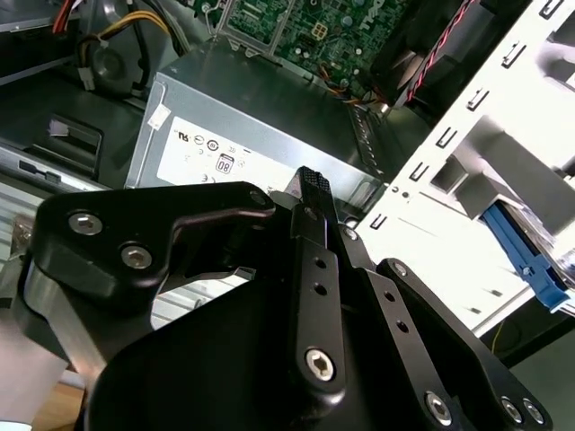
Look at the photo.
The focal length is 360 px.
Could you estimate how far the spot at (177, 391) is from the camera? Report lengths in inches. 2.2 in
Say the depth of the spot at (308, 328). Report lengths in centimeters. 7.0 cm
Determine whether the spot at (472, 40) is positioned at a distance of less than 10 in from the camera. yes
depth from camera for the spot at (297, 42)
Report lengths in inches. 11.6 in
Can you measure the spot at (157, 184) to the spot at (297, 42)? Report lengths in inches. 6.7 in
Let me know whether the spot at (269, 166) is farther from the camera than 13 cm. yes
